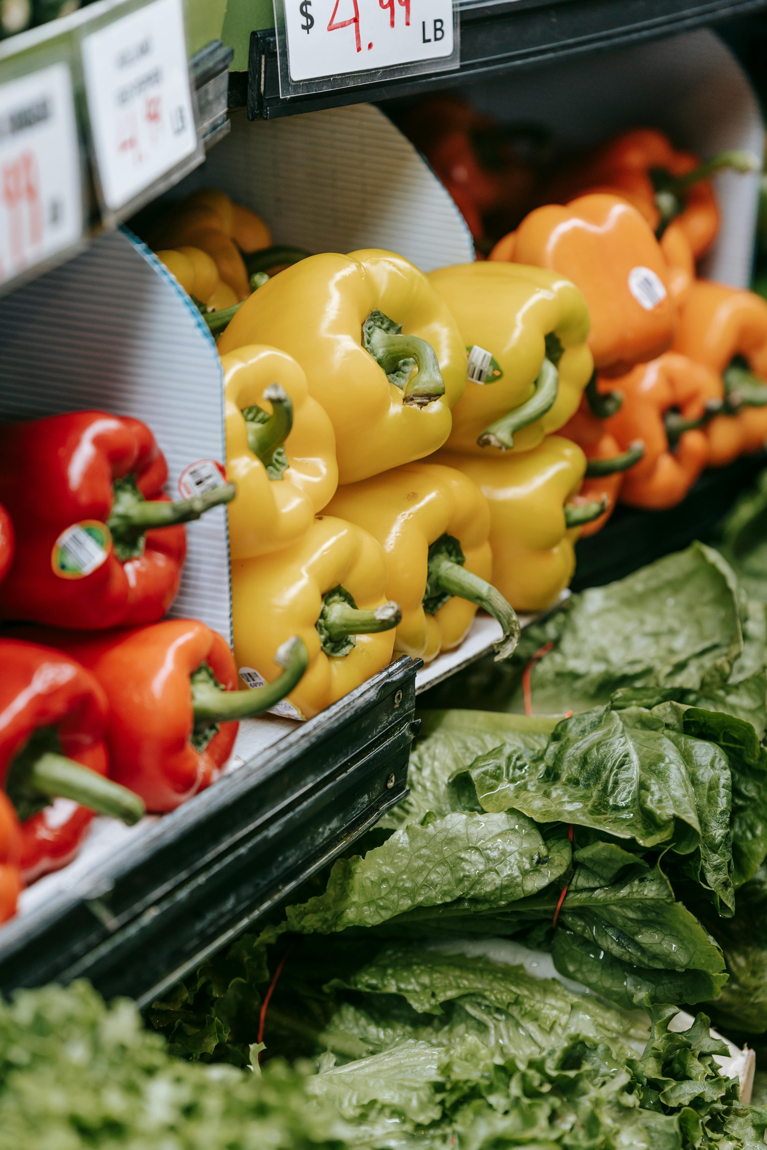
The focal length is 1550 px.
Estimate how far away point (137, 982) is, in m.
0.47
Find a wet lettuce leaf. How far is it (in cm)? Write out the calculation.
Location: (625, 788)
Edge pixels: (480, 756), (728, 818)
Apparent size = sqrt((728 - 480)^2 + (818 - 756)^2) = 256 px
Physical size: about 9.9 cm
Distance from the camera = focal length * physical size / apparent size = 1550 * 9.9 / 256 = 59.9 cm
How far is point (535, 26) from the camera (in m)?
0.65
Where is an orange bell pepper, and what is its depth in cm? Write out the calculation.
Location: (652, 181)
Edge pixels: (560, 169), (753, 169)
Apparent size = 753 - 560 = 193 px
Physical size: about 10.9 cm
Distance from the camera = focal length * physical size / apparent size = 1550 * 10.9 / 193 = 87.5 cm
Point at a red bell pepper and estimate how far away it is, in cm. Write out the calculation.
Location: (174, 701)
Edge pixels: (36, 632), (268, 708)
Apparent size = sqrt((268 - 36)^2 + (708 - 632)^2) = 244 px
Physical size: about 7.9 cm
Distance from the camera = focal length * physical size / apparent size = 1550 * 7.9 / 244 = 50.2 cm
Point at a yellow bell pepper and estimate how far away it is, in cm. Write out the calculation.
Location: (364, 352)
Edge pixels: (290, 267), (442, 442)
Apparent size = sqrt((442 - 290)^2 + (442 - 267)^2) = 232 px
Physical size: about 8.9 cm
Distance from the camera = focal length * physical size / apparent size = 1550 * 8.9 / 232 = 59.5 cm
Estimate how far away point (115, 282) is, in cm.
50.7
